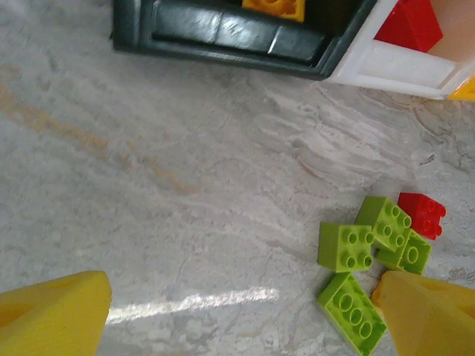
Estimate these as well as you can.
The loose red brick seen at column 421, row 213 or the table seen at column 148, row 185, farther from camera? Reply in plain English.
The loose red brick is further.
Can the hand, opened 20 millimetres, get around the loose red brick seen at column 421, row 213? Answer yes or no.
no
What is the true 3D distance from the black bin seen at column 222, row 33 to the loose red brick seen at column 421, row 213? Use millimetres. No need to be exact. Reply in plain English.
Best guess: 205 millimetres.
Depth reading at the black bin seen at column 222, row 33? Use millimetres. No need to be exact. Reply in plain English.
It's about 136 millimetres away.
